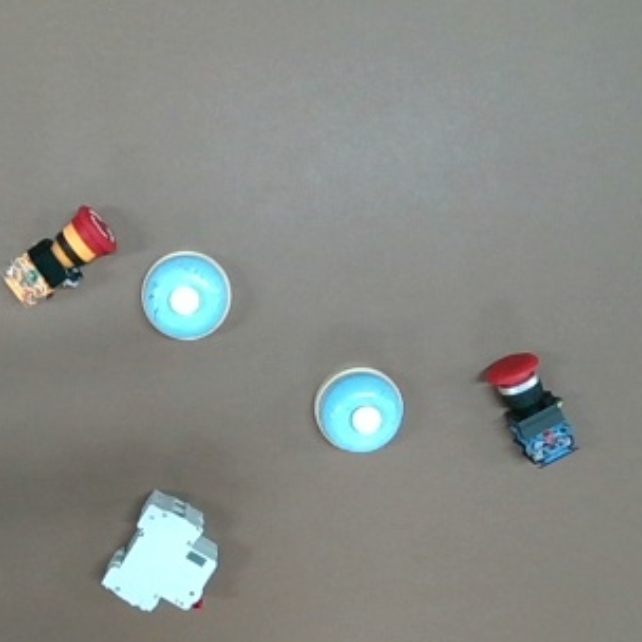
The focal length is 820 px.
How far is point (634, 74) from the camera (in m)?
0.570
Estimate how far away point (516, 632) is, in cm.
64.4
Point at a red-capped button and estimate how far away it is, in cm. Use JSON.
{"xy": [512, 368], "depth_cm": 58.5}
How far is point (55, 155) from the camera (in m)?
0.583
